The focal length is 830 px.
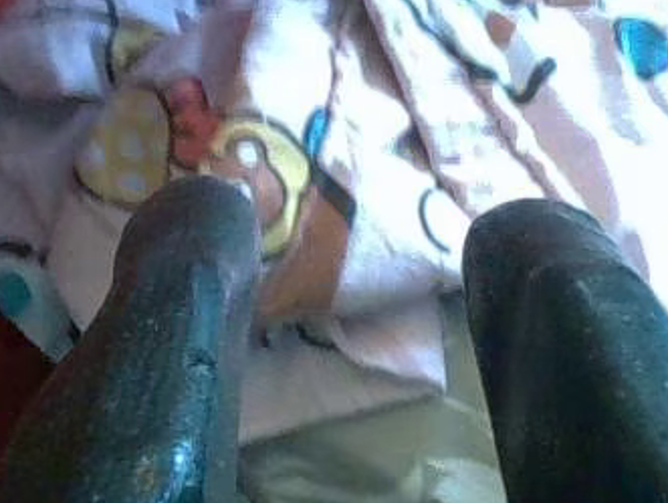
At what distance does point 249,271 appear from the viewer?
9.3 cm

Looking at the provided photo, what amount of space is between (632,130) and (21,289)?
36.9 centimetres

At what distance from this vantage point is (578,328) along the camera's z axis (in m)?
0.073

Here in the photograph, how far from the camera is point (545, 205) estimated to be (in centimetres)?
9.8

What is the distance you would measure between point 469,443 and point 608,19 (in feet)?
1.004

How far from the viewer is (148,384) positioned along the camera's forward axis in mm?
63

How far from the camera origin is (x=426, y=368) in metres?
0.428

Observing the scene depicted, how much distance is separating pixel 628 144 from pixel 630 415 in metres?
0.471

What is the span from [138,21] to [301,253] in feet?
0.570

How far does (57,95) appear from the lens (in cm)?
43.5

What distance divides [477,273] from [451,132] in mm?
361

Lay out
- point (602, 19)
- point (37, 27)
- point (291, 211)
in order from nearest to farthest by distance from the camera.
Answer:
point (291, 211), point (37, 27), point (602, 19)

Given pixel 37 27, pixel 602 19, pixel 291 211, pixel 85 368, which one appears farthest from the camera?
pixel 602 19

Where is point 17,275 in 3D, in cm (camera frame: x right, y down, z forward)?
(-16.6, 1.3, 42.6)

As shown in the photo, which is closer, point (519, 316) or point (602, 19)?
point (519, 316)

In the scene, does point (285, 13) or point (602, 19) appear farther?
point (602, 19)

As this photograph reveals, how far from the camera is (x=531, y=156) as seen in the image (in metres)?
0.465

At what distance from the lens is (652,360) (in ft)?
0.219

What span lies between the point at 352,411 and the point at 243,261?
356mm

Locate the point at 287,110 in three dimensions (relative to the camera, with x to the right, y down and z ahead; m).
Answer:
(-0.023, -0.068, 0.390)

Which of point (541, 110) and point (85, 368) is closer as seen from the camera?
point (85, 368)

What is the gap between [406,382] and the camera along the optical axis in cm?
43.2

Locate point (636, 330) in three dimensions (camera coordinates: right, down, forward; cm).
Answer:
(2.5, 0.6, 7.0)
